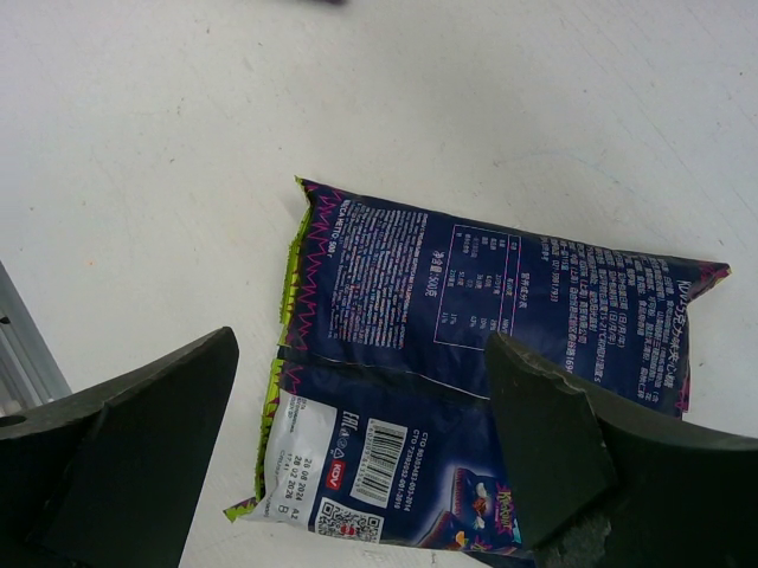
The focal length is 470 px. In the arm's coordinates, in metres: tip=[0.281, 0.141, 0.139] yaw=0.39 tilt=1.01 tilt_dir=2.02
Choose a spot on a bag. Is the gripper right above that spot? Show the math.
Bag: at (396, 286)
Going straight down, the gripper lands at: (380, 344)
Offset right in the image ≈ 0.007 m
Offset up in the image ≈ 0.028 m
Image right, in the arm's axes = (cos(yaw), sin(yaw)) = (cos(0.39), sin(0.39)) = (0.925, 0.380)
Image up, in the arm's axes = (-sin(yaw), cos(yaw)) = (-0.380, 0.925)
Move = offset right · image right + offset up · image up = 0.007 · (0.925, 0.380) + 0.028 · (-0.380, 0.925) = (-0.004, 0.029) m
New position = tip + move = (0.281, 0.141) + (-0.004, 0.029) = (0.277, 0.170) m
Distance to move = √((-0.004)² + 0.029²) = 0.029 m
Lined up (within 0.02 m)? 0.029 ≥ 0.02, so no
